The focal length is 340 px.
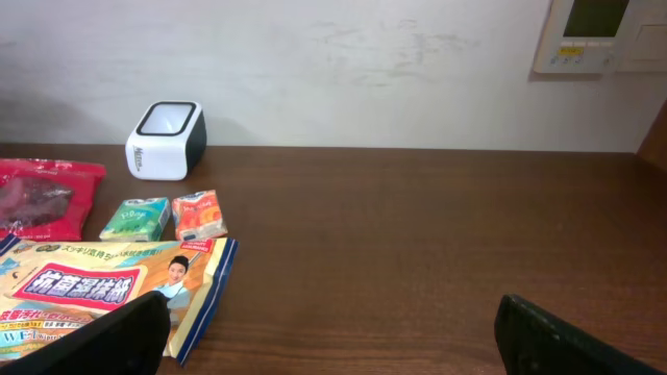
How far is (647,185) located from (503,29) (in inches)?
13.05

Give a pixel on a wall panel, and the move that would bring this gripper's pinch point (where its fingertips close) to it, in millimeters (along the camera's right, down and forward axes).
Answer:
[594, 32], offset (424, -281, 442)

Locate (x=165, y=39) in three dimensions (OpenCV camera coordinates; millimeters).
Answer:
(-270, -240, 547)

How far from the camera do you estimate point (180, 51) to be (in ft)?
1.824

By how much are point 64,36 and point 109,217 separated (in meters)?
0.343

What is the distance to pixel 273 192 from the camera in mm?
489

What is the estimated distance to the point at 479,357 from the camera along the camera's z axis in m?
0.267

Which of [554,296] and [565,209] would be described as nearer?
[554,296]

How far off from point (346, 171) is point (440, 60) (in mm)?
243

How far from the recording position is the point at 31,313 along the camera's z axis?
26.2 centimetres

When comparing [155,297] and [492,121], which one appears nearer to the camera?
[155,297]

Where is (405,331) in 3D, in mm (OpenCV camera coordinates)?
(64, 124, 288)

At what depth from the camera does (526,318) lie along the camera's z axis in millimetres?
80

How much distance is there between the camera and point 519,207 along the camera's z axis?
0.461 meters

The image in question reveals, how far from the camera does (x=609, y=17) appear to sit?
0.526 m

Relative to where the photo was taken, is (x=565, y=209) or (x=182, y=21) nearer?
(x=565, y=209)

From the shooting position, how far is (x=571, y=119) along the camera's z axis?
61.0 cm

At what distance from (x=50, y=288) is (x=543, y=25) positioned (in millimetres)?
718
